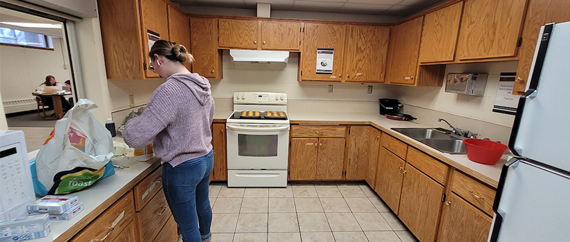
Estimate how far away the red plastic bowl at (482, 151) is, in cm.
143.9
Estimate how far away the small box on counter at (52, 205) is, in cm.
84.5
